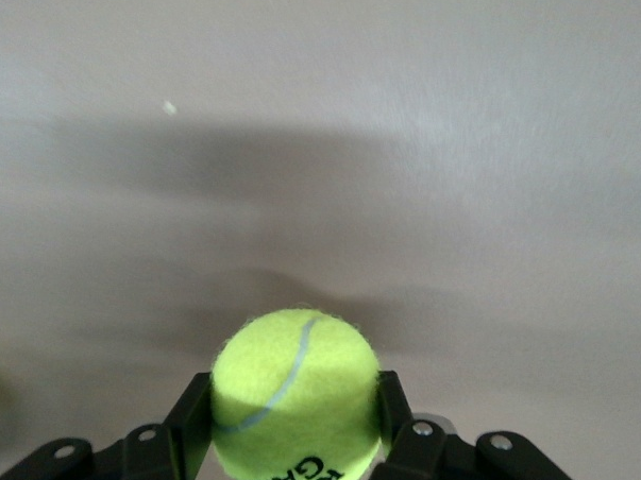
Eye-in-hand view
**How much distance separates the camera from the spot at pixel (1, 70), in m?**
Roughly 0.202 m.

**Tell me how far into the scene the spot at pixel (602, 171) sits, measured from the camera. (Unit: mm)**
194 mm, roughly.

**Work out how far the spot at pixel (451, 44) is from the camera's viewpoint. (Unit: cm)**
The depth is 18.7 cm.

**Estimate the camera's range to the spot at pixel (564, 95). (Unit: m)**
I'd estimate 0.188 m.

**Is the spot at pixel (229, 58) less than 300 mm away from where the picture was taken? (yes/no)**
yes

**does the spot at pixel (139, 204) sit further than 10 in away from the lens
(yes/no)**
no

